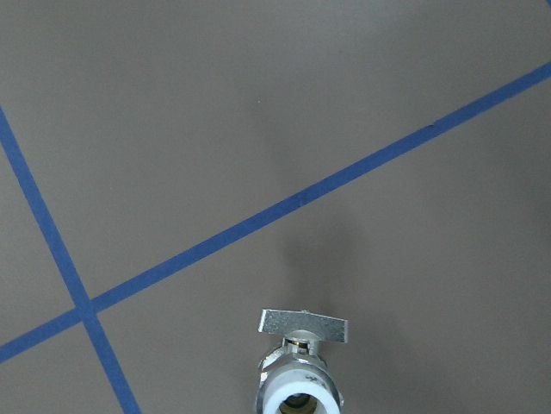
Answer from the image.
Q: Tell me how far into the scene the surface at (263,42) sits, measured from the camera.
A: 28.7 cm
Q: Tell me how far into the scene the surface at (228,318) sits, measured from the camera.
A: 26.5 cm
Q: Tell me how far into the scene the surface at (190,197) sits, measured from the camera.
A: 27.4 cm
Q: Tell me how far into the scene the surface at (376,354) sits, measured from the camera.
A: 26.5 cm
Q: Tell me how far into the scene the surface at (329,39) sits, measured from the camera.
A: 28.9 cm
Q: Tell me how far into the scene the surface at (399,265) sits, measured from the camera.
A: 27.2 cm
